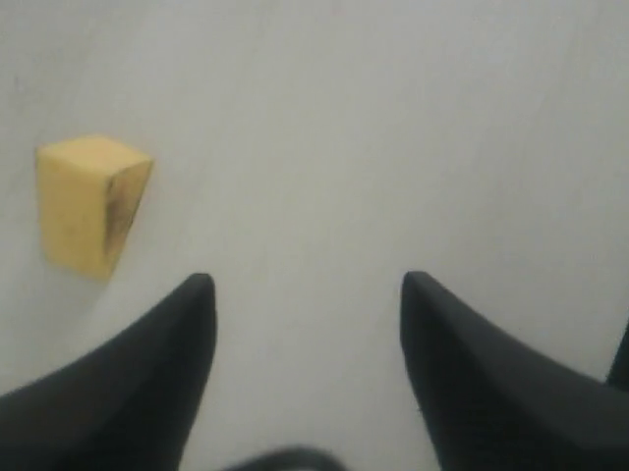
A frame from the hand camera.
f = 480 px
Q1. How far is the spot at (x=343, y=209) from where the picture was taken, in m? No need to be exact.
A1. 0.26 m

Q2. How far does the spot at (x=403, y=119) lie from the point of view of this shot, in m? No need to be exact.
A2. 0.26 m

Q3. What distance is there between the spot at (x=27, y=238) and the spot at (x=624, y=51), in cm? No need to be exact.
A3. 34 cm

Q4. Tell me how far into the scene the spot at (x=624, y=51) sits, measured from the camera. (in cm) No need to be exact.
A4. 27 cm

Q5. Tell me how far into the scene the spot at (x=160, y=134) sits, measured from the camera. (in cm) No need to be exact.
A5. 26 cm

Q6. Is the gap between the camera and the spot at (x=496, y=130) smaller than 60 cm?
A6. yes

